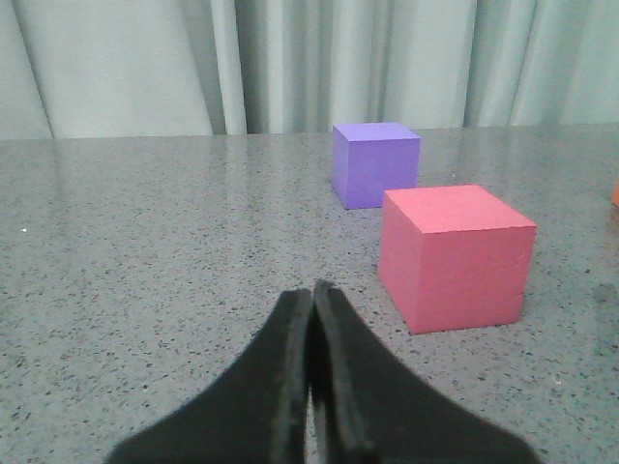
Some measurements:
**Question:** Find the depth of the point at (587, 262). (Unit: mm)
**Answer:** 321

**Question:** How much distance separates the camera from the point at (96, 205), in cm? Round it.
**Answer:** 41

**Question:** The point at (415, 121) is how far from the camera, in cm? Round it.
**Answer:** 67

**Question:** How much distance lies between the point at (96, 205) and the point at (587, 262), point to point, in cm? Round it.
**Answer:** 38

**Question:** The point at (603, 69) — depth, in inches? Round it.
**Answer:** 27

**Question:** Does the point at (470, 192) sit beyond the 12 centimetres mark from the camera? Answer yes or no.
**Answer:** yes

